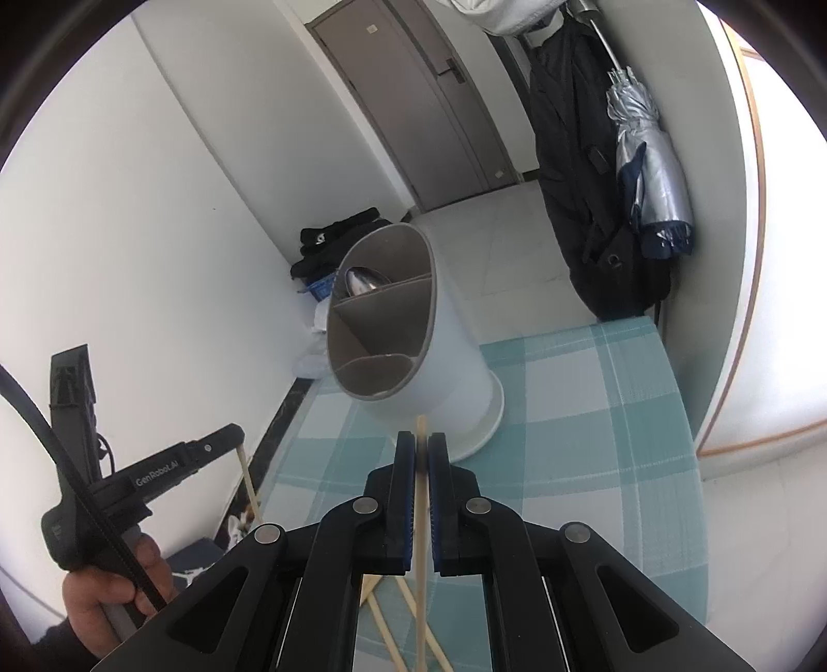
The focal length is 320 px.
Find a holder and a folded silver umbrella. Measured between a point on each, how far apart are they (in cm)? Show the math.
Holder: at (455, 362), depth ≈ 21.6 cm
Folded silver umbrella: at (646, 155), depth ≈ 21.2 cm
Offset across the image ≈ 29.2 cm
Depth offset = 21.6 - 21.2 = 0.4 cm
Total distance = sqrt(offset across the image^2 + depth offset^2) = sqrt(29.2^2 + 0.4^2) = 29.2 cm
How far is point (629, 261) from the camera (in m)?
0.327
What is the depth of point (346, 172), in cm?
175.1
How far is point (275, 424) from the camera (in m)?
1.123
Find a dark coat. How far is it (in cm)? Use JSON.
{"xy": [584, 181], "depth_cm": 30.4}
